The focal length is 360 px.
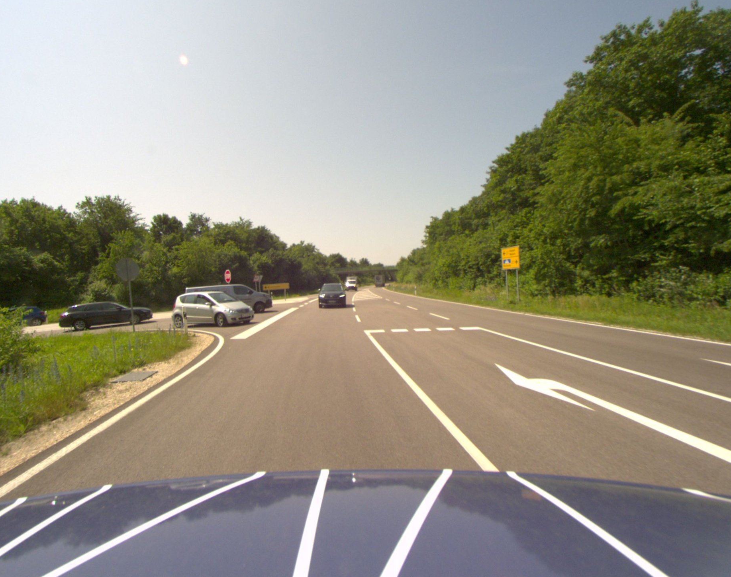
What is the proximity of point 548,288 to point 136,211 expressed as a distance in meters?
55.8

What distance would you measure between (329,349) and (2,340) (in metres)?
8.18

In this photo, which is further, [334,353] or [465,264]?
[465,264]

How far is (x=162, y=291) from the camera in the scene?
38129 millimetres

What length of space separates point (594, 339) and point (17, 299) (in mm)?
44476

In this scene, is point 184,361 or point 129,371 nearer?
point 129,371

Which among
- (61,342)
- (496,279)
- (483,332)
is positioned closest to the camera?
(483,332)

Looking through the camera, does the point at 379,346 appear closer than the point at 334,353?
No

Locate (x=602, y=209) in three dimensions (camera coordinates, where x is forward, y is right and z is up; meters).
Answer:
(18.62, 11.01, 3.71)

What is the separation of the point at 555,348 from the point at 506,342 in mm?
1204

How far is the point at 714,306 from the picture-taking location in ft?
40.1

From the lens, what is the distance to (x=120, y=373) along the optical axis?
6.71m

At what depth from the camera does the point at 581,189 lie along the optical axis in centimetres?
1845

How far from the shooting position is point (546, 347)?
360 inches

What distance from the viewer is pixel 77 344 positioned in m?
13.2

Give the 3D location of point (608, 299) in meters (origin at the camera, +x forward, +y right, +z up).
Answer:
(16.68, 10.08, -0.45)

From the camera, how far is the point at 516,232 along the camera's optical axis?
27.9 meters

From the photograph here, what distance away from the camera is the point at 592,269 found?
75.4 feet

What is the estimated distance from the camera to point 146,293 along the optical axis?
35999 millimetres

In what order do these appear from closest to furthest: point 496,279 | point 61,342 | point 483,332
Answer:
point 483,332, point 61,342, point 496,279

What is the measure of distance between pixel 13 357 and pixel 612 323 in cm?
1775

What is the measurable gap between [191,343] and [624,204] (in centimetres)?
1867

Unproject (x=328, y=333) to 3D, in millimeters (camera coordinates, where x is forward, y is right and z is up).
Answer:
(12495, -1405, -1574)
